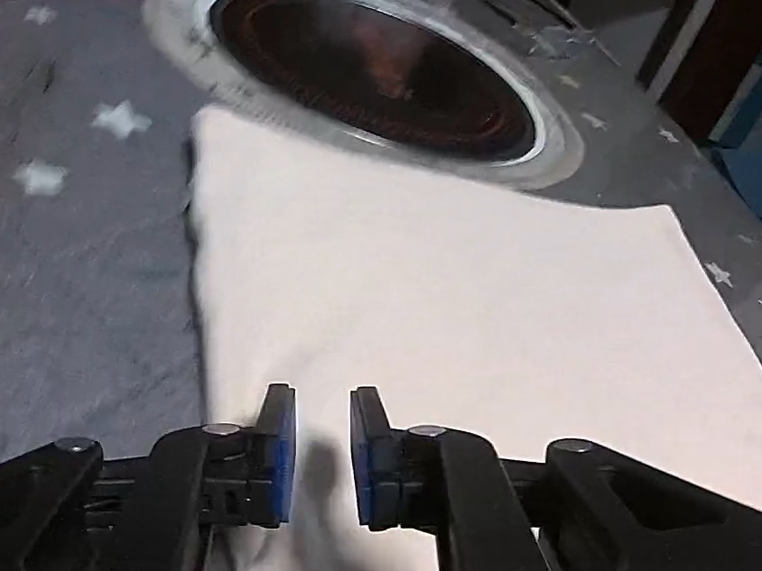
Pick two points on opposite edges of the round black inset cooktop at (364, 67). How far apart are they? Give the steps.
True size ≈ 23.7 cm
Edges: (212, 10), (536, 133)
Apparent size = sqrt((536 - 212)^2 + (133 - 10)^2) = 347 px
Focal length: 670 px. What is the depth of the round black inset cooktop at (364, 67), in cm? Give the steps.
Distance from the camera = focal length * true size / apparent size = 670 * 23.7 / 347 = 45.8 cm
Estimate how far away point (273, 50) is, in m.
0.408
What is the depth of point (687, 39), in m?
2.223
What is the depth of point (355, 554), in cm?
16.1
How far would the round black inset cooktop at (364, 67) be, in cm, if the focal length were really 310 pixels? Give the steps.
Distance from the camera = focal length * true size / apparent size = 310 * 23.7 / 347 = 21.2 cm
